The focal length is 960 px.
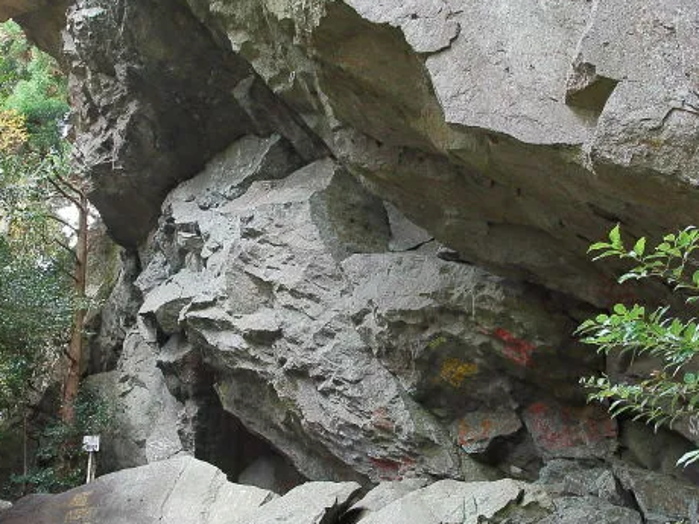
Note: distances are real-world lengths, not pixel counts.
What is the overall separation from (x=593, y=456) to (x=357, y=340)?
2.26 metres

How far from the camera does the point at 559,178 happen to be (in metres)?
5.41

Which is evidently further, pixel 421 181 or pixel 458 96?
pixel 421 181

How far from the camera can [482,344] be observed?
744cm

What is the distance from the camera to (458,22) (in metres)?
5.46

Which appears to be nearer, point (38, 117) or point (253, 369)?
point (253, 369)

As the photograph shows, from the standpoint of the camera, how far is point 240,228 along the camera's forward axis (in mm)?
9456

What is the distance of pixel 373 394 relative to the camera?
8112 mm

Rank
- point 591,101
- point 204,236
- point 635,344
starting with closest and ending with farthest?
point 635,344 < point 591,101 < point 204,236

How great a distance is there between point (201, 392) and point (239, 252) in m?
2.03

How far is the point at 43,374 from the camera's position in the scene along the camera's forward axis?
41.2ft

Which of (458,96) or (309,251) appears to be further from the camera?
(309,251)

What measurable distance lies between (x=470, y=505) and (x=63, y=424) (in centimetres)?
696

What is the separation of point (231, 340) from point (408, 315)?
2.22 meters

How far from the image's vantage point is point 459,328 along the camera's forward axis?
7504 mm

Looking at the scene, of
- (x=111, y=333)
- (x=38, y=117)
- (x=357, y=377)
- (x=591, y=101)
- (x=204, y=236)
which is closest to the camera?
(x=591, y=101)

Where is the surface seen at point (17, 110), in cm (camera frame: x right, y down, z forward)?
(-513, -234, 1501)

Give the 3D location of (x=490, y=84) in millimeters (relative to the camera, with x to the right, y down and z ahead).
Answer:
(785, -988, 5340)

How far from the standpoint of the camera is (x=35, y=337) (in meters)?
11.2

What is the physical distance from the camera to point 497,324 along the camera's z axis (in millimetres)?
7334

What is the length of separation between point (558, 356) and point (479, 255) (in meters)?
1.04

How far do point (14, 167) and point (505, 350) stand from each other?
7.89m

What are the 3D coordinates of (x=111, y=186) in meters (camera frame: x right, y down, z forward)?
(-2.80, -0.89, 11.41)
